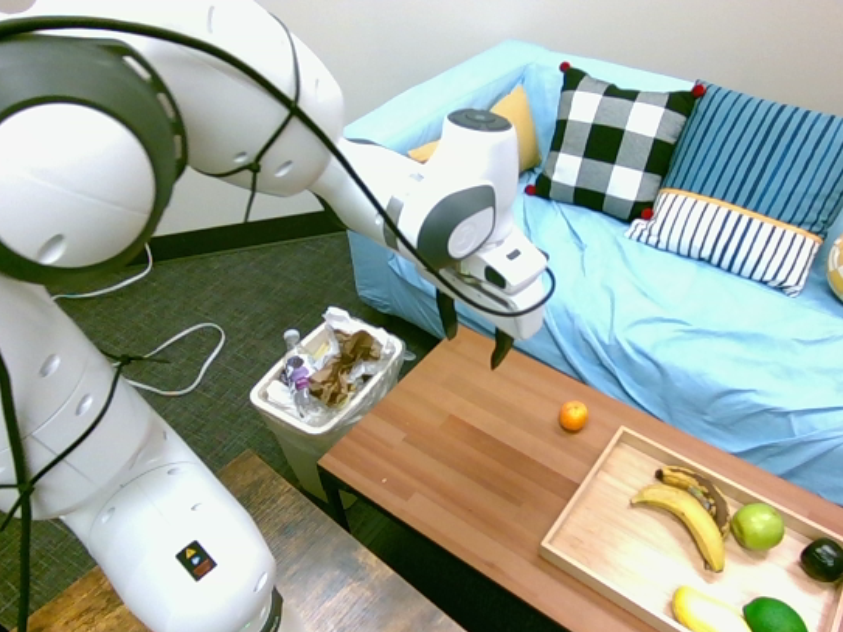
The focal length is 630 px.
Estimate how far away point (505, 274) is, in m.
0.721
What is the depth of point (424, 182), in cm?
62.4
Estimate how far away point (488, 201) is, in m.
0.639
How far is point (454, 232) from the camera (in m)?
0.618
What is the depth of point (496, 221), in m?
0.667
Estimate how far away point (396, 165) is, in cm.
64.8
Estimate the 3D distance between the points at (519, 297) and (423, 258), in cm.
15.3
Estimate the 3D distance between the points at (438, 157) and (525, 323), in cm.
23.0
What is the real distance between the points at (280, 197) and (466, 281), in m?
0.397
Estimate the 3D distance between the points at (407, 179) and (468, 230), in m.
0.080
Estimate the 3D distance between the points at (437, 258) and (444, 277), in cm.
19.9
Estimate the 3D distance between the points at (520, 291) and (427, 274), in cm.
16.7
